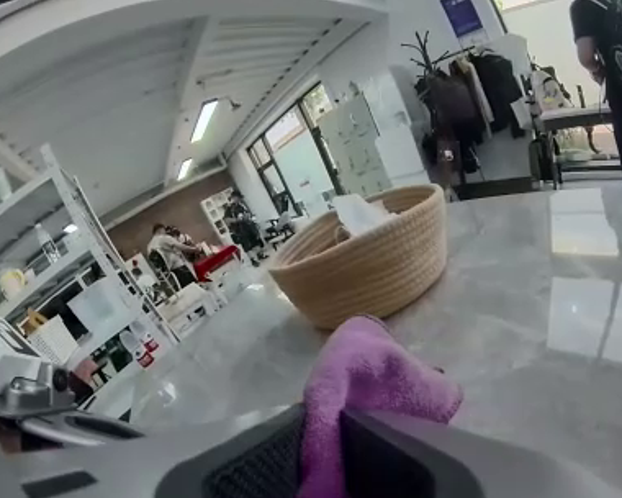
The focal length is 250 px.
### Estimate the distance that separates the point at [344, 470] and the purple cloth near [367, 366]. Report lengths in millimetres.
approx. 46 mm

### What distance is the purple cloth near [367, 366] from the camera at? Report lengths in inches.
approx. 3.9 in

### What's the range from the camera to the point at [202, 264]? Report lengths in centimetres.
approx. 348.5 cm

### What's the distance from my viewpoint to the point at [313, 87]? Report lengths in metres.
approx. 3.902 m

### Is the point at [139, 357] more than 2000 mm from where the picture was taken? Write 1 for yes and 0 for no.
0

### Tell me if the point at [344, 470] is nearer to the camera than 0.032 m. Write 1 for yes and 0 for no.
0

